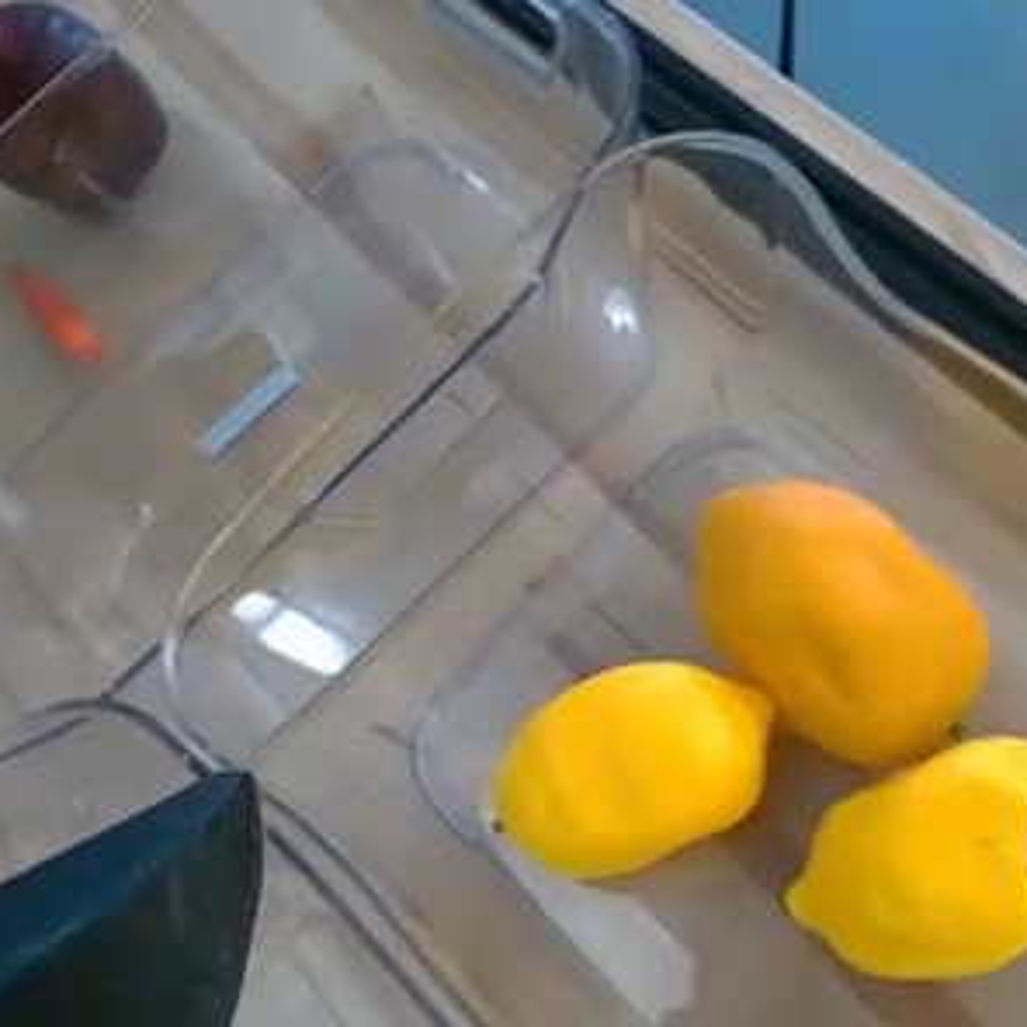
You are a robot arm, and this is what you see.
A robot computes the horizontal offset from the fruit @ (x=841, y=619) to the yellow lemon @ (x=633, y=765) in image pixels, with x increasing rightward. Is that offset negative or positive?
Negative.
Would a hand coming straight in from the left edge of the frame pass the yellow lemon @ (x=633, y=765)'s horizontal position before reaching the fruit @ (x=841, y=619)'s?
Yes.
